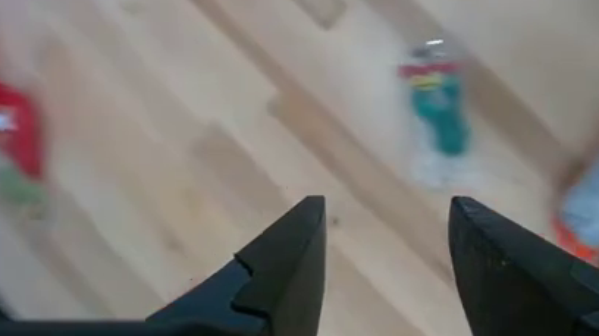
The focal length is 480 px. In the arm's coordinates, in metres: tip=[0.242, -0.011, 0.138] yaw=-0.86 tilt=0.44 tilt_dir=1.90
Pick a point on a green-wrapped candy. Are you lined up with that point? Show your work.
Green-wrapped candy: at (441, 115)
Spot straight below the gripper: (489, 127)
Error right in the picture ≈ -0.023 m
Error up in the picture ≈ 0.005 m
Picture right, in the arm's axes = (cos(yaw), sin(yaw)) = (cos(-0.86), sin(-0.86)) = (0.652, -0.758)
Picture up, in the arm's axes = (-sin(yaw), cos(yaw)) = (0.758, 0.652)
Move = error right × picture right + error up × picture up = -0.023 × (0.652, -0.758) + 0.005 × (0.758, 0.652) = (-0.011, 0.021) m
Target = tip + move = (0.242, -0.011) + (-0.011, 0.021) = (0.231, 0.010) m
Length of the move = √((-0.011)² + 0.021²) = 0.024 m
Lined up (within 0.02 m)? 0.024 ≥ 0.02, so no
